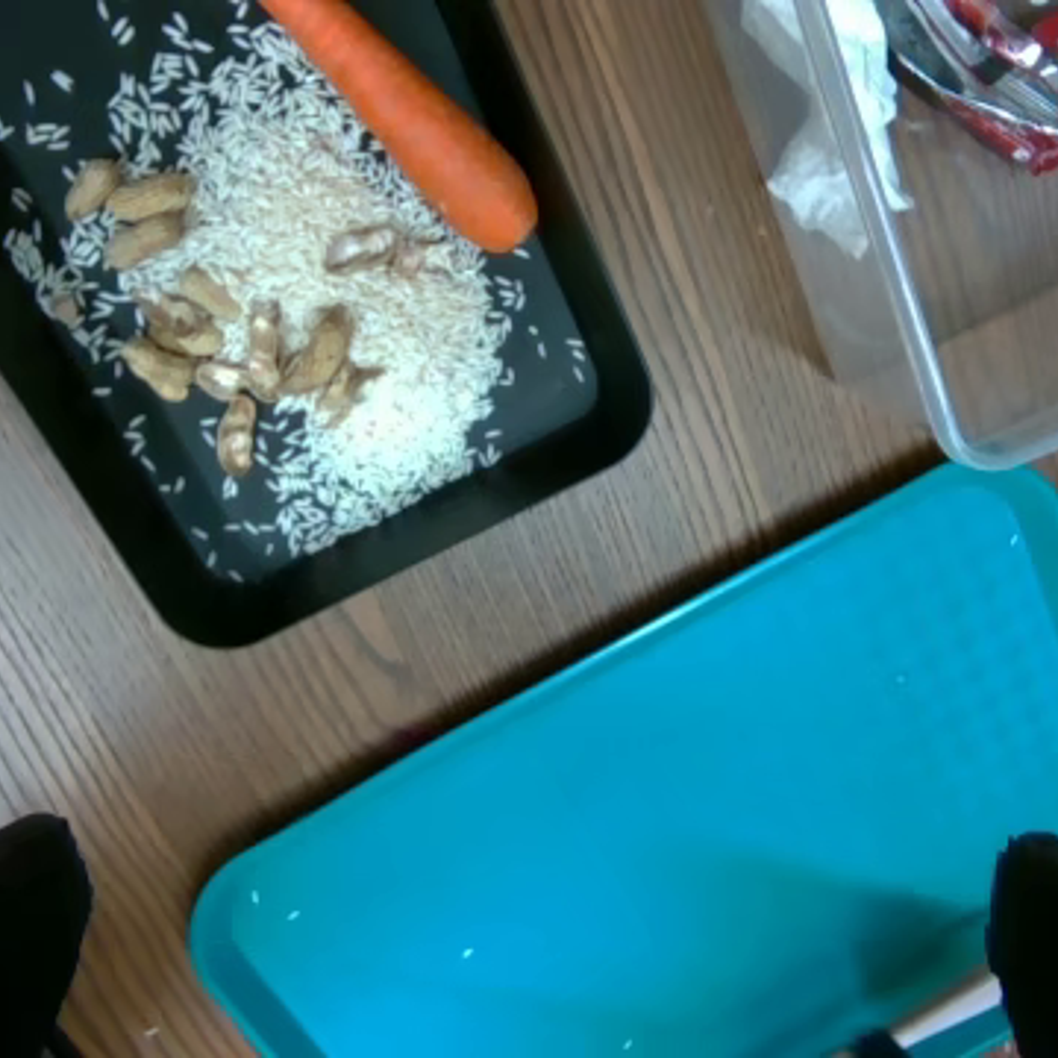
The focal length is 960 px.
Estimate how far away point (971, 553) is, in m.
0.412
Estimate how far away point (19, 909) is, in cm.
8.4
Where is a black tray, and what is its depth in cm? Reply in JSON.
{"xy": [233, 589], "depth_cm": 36.0}
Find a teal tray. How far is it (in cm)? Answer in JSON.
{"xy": [665, 868], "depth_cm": 43.2}
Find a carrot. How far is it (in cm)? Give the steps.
Location: (456, 163)
Opposite edges: (376, 137), (430, 83)
Apparent size = sqrt((430 - 376)^2 + (137 - 83)^2) = 76 px
Actual size ≈ 2.4 cm
Depth = focal length * actual size / apparent size = 960 * 2.4 / 76 = 30.3 cm
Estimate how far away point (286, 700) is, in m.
0.379
